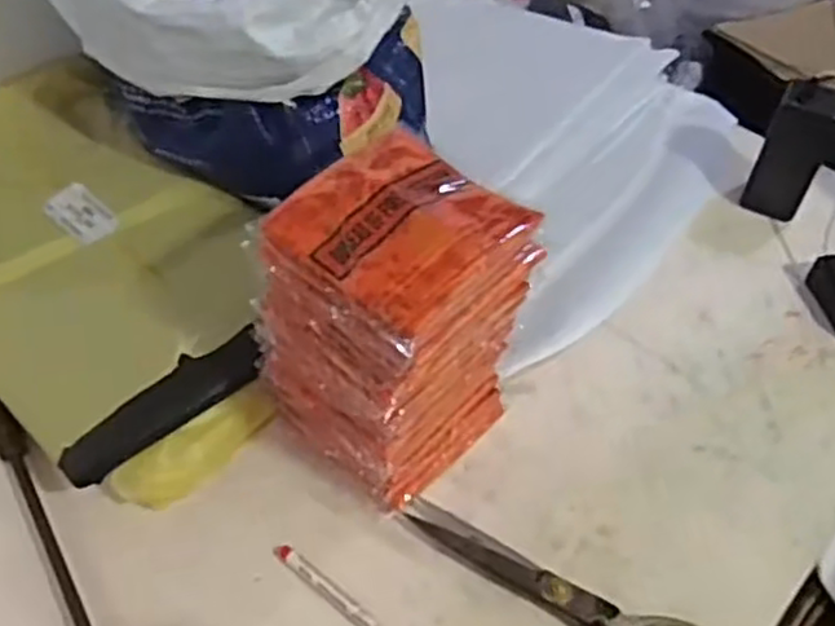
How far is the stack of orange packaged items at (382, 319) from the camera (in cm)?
59.3
